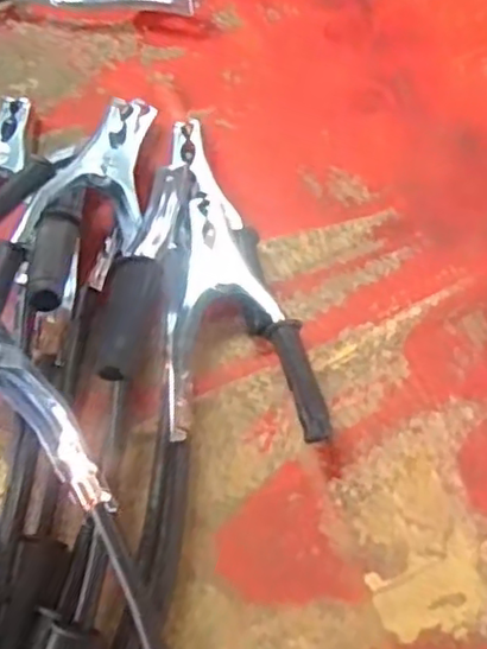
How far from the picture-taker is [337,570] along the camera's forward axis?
386mm

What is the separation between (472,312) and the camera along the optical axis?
0.430 meters

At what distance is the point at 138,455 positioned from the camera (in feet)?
1.374

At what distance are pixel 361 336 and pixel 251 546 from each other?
0.127m

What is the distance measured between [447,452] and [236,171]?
0.220 meters

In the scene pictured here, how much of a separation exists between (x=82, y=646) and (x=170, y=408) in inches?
4.33

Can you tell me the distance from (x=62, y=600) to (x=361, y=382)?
18.2cm

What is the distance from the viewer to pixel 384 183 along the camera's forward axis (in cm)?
46.8

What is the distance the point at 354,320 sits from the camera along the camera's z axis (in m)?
0.437

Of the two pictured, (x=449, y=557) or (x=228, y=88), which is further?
(x=228, y=88)

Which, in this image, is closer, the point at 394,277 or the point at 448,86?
the point at 394,277

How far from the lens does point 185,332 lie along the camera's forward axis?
0.414 m

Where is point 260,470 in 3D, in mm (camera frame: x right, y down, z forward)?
(11, 76, 411)

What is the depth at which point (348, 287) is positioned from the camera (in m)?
0.446

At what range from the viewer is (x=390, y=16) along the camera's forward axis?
521mm

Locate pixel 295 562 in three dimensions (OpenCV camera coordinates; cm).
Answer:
(2.7, 11.7, 38.9)

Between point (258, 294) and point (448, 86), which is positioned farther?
point (448, 86)

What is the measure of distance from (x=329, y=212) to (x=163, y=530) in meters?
0.208

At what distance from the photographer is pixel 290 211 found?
0.469 m

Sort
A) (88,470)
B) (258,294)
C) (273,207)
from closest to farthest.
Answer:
(88,470) < (258,294) < (273,207)

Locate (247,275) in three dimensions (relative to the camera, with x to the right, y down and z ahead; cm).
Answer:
(0.3, -2.8, 41.6)

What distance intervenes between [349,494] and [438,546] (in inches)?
2.02

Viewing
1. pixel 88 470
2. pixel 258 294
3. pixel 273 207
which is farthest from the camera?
pixel 273 207
